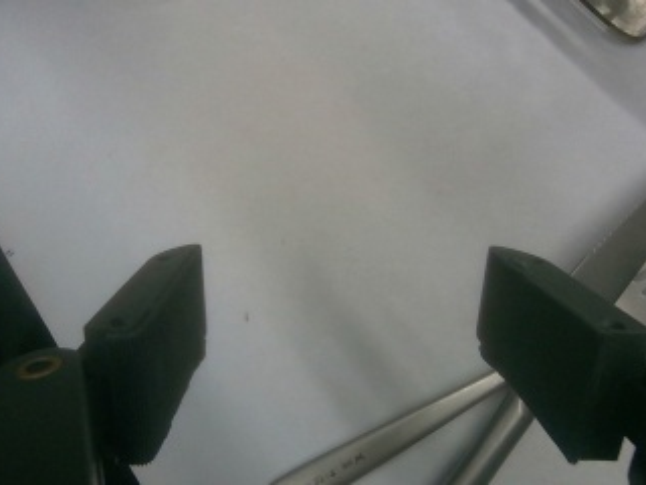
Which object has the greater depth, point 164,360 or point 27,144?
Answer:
point 27,144
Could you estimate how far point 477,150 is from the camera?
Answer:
about 18.5cm
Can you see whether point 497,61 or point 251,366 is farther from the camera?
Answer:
point 497,61
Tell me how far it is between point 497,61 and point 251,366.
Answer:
about 16.7cm
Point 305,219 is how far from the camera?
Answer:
about 17.5cm
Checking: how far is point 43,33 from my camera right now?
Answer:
about 19.2cm
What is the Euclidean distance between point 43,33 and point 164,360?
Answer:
about 19.4cm
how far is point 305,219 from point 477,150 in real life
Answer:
about 7.7cm
